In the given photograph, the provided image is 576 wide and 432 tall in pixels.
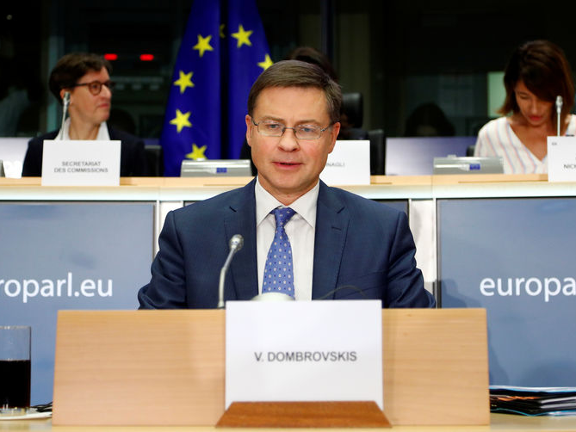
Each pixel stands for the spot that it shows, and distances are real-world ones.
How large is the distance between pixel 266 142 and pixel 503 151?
2038mm

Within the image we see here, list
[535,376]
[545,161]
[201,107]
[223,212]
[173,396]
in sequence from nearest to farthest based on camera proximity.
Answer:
[173,396]
[223,212]
[535,376]
[545,161]
[201,107]

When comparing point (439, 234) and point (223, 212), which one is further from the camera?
point (439, 234)

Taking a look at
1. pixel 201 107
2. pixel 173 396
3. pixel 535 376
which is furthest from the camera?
pixel 201 107

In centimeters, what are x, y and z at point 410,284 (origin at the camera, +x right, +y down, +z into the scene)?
(32, 18, 226)

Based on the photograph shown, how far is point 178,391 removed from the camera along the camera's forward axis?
1.55 meters

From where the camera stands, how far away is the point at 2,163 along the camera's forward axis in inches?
135

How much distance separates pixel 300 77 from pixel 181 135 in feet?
10.3

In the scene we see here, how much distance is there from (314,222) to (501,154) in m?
1.91

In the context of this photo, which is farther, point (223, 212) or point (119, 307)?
point (119, 307)

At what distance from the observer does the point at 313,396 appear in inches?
59.2

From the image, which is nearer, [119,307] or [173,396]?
[173,396]

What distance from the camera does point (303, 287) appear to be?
2228 mm

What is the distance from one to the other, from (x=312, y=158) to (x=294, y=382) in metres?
0.88

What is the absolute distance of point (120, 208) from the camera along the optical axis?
3202 millimetres

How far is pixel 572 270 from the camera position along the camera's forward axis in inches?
120

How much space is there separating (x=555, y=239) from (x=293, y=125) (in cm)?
131

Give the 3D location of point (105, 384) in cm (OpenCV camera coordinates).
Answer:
(-33, 30, 156)

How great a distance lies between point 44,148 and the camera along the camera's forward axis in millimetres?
3273

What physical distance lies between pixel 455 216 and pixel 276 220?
1.06 metres

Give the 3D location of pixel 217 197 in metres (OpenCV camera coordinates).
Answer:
(-0.20, -0.05, 2.38)

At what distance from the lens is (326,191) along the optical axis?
2.39 meters

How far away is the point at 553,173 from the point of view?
313cm
